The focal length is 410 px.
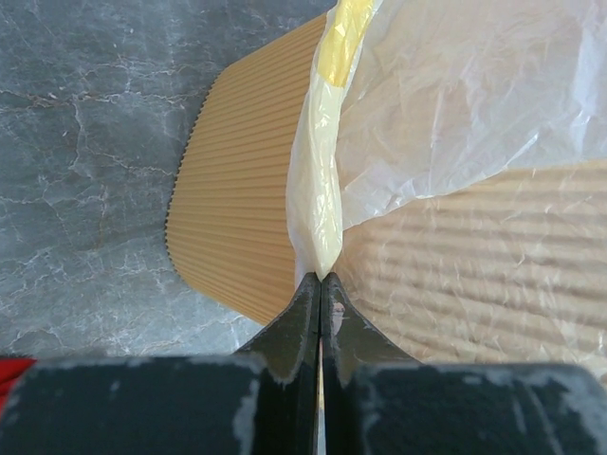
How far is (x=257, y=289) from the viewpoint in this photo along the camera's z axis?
8.32 inches

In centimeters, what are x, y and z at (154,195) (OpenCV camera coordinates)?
(-10.3, -2.2, 28.8)

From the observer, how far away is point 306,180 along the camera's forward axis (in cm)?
14.3

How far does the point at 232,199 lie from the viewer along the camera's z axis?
234 mm

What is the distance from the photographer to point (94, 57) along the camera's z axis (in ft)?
0.845

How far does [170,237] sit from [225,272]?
76 mm

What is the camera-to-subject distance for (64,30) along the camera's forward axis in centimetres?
24.6

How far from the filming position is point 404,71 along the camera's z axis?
0.149 m

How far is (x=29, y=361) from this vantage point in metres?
0.242

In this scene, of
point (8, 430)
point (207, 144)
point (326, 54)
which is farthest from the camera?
point (207, 144)

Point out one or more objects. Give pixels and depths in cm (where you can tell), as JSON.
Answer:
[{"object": "film", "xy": [321, 218]}, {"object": "ribbed bin wall", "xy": [235, 209], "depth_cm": 23.0}]

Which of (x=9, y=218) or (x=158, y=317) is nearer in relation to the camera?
(x=9, y=218)

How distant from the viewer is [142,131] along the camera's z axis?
0.280m

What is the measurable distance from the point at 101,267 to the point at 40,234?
4.0cm

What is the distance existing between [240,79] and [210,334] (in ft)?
0.629

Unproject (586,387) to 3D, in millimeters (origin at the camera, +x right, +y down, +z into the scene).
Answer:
(23, 13, 31)

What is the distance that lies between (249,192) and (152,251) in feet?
0.357

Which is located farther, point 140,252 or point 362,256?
point 140,252
